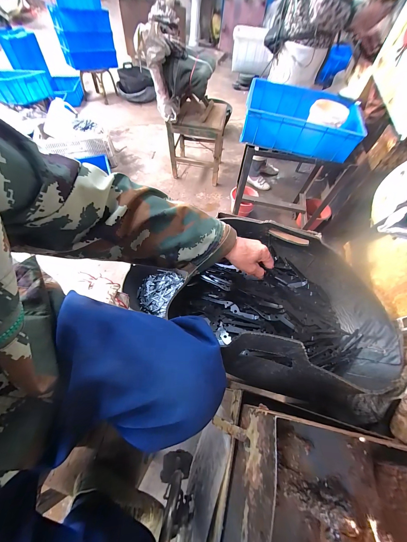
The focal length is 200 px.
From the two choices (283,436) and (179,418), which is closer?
(179,418)

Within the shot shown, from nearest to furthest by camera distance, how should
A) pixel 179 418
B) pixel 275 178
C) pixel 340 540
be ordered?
1. pixel 179 418
2. pixel 340 540
3. pixel 275 178

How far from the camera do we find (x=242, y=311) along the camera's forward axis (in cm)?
46.0

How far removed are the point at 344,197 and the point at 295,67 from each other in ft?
2.62

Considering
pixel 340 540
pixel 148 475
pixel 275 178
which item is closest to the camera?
pixel 340 540

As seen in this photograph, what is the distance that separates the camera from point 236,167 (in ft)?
6.61

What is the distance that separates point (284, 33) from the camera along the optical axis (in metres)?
1.04

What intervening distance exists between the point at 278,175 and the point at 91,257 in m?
2.13

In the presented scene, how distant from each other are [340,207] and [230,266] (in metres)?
1.27

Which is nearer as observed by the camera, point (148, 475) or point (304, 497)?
point (304, 497)

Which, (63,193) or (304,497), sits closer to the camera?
(63,193)

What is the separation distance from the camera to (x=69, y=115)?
1951 millimetres

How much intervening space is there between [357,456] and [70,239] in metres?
0.62

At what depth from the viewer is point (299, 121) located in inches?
34.04

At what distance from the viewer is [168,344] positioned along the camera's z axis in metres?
0.25

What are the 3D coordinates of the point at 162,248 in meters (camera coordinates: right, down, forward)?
(-0.070, -0.039, 0.354)

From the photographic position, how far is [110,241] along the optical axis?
0.31 m

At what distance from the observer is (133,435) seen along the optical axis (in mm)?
241

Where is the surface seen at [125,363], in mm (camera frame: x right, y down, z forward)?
(-90, 106, 236)

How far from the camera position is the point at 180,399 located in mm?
215

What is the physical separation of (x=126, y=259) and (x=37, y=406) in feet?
0.77

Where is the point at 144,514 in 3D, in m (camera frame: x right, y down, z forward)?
(-0.135, 0.557, 0.468)

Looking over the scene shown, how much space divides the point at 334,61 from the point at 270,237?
1.71 meters
